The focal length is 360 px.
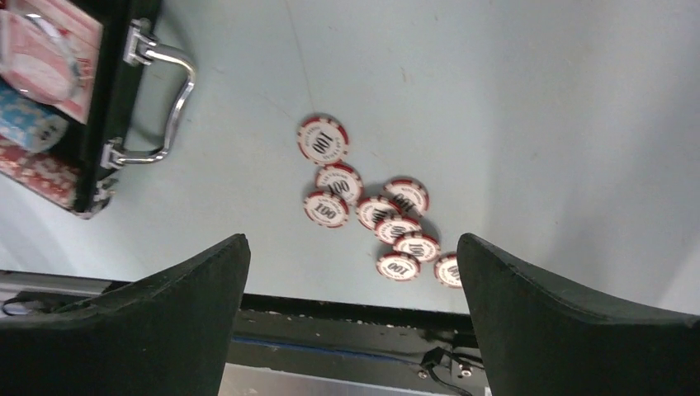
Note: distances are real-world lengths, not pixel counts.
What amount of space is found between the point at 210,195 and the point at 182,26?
145mm

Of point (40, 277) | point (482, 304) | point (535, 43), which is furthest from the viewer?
point (40, 277)

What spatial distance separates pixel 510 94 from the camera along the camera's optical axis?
0.740 ft

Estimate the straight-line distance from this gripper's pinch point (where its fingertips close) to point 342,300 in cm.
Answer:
24.4

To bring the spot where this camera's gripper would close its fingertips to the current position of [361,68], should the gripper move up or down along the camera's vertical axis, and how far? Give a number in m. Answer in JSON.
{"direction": "up", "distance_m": 0.105}

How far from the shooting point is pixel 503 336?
103 mm

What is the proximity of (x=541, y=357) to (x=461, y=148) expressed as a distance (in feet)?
0.62

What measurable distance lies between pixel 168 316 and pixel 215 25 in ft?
0.72

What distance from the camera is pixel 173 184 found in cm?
33.2

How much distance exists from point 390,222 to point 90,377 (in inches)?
9.41

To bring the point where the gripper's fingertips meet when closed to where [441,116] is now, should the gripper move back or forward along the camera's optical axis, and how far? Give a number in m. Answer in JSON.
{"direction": "forward", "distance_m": 0.094}

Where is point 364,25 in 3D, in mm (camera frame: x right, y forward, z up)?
(7, 221, 108)

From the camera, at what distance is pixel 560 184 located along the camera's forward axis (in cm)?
25.2

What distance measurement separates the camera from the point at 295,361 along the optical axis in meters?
0.45

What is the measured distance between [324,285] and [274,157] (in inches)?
5.86

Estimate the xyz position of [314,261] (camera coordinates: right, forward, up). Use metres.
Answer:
(-0.038, 0.351, -0.062)

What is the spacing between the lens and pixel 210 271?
11.0 cm

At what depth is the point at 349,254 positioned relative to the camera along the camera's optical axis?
13.18 inches

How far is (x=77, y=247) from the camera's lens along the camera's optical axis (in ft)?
1.40

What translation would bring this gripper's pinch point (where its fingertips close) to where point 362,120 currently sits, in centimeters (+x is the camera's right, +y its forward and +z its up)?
(0.8, 10.7, 7.4)

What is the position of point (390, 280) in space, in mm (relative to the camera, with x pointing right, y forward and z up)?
(36, 343, -79)

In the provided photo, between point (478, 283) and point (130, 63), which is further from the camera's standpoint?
point (130, 63)

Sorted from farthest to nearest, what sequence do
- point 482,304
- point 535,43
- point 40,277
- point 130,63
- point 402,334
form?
point 40,277, point 402,334, point 130,63, point 535,43, point 482,304

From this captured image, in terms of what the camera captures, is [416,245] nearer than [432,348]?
Yes

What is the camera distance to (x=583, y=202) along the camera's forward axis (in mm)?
257

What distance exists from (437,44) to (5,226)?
53.9 centimetres

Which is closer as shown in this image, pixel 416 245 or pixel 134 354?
pixel 134 354
